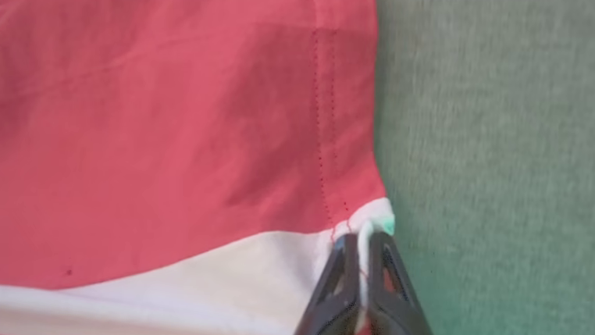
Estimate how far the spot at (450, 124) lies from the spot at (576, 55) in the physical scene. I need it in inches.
1.8 inches
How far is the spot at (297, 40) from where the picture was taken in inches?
4.7 inches
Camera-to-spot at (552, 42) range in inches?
4.6 inches
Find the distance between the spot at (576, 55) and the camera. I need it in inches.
4.5 inches
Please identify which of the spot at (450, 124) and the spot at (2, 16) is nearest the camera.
the spot at (450, 124)
